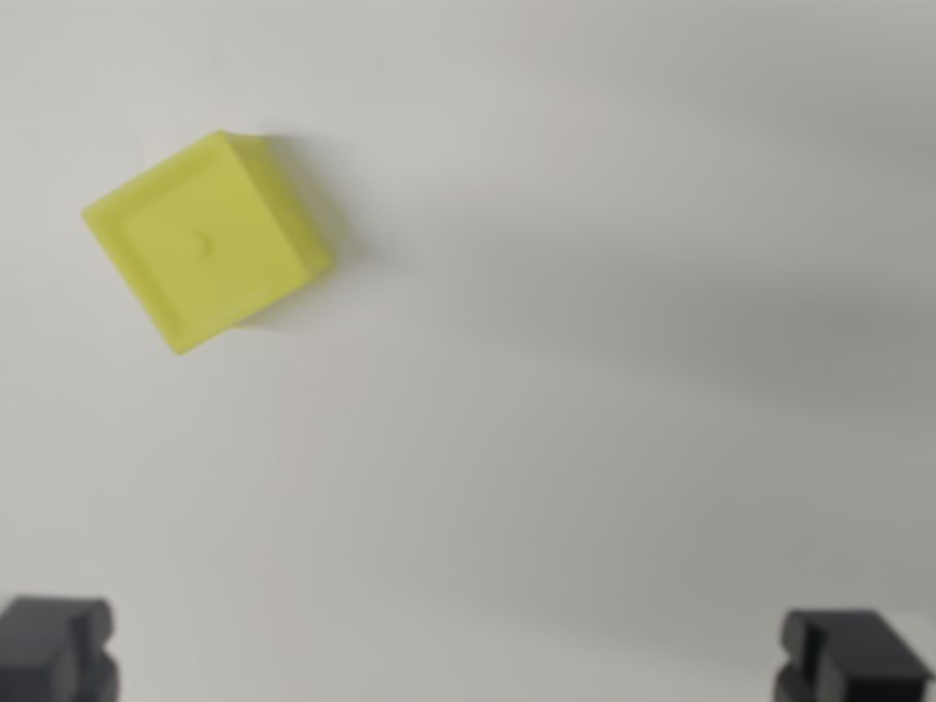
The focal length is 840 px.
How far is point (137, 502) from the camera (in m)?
0.360
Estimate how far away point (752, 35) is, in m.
0.307
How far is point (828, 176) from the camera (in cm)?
31.9
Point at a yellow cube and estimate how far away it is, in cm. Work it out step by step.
Pixel: (209, 234)
Edges: (129, 283), (291, 190)
Size in the image = √((291 − 129)² + (283 − 190)²) = 187 px
Actual size ≈ 6.7 cm
Depth = focal length × actual size ÷ size in the image = 840 × 6.7 ÷ 187 = 30.1 cm
